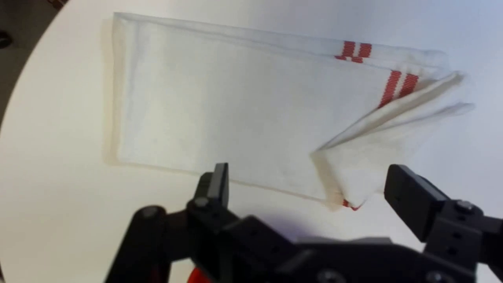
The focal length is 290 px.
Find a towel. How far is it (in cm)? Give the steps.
Pixel: (294, 106)
Endpoints: (114, 94), (431, 133)
Apparent size = √((431 − 114)² + (133 − 94)²) = 319 px
Physical size ≈ 32.6 cm
Distance = focal length × physical size / apparent size = 290 × 32.6 / 319 = 29.6 cm
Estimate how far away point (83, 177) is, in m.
0.347
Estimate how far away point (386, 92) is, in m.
0.274
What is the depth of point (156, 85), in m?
0.299
